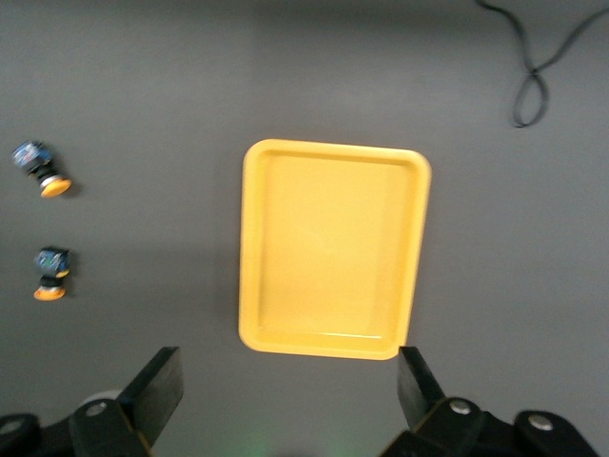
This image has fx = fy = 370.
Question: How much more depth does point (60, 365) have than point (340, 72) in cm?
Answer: 11.8 cm

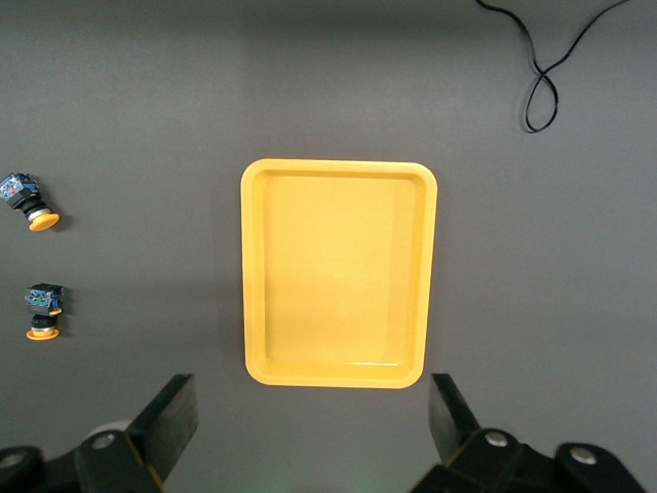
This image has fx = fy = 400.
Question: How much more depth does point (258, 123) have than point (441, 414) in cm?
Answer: 41.9 cm

